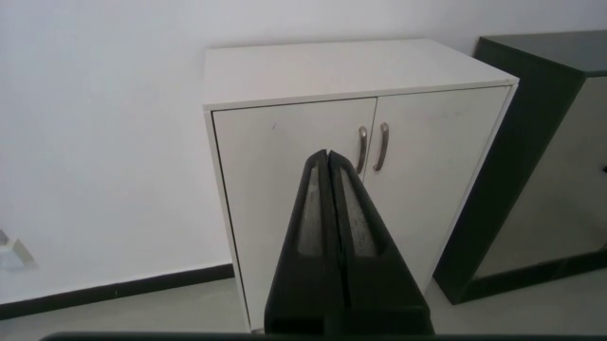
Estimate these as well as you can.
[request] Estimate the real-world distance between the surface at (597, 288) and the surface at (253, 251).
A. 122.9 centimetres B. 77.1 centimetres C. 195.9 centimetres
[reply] A
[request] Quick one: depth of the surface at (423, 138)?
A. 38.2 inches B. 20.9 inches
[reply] B
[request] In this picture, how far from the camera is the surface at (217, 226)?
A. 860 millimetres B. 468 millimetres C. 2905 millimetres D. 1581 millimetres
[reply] A
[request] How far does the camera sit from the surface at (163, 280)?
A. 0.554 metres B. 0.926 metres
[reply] B
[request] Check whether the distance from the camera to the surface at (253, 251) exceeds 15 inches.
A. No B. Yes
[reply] B
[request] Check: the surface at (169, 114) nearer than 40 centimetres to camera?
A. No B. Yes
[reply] A
